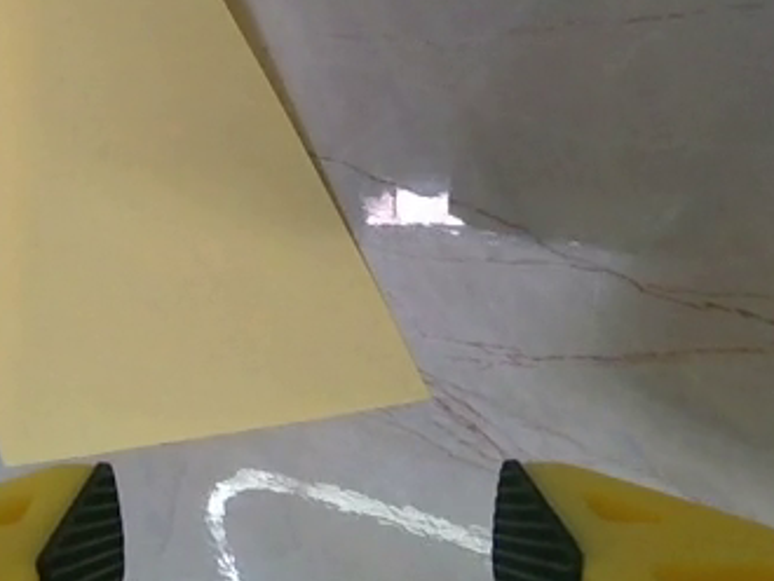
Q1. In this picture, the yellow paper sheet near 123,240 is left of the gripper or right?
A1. Left, no doubt.

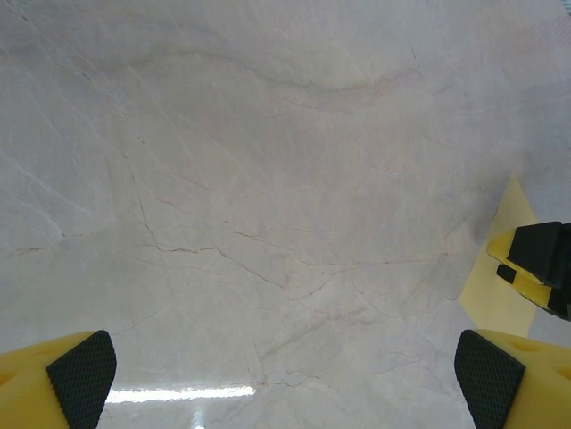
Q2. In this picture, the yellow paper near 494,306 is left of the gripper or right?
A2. Right, no doubt.

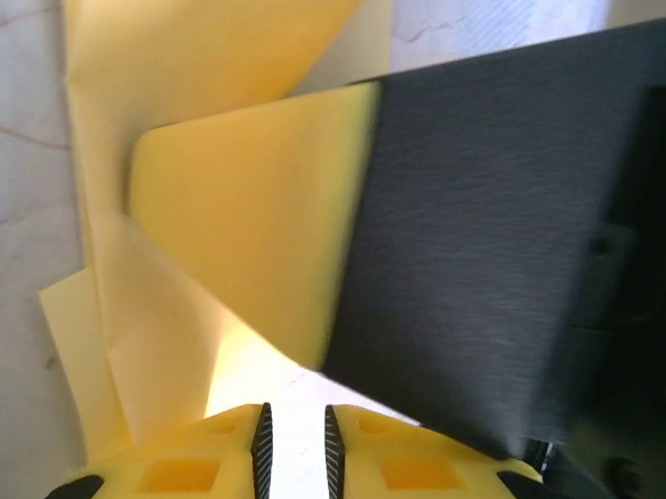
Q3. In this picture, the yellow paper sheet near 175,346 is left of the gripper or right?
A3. Left, no doubt.

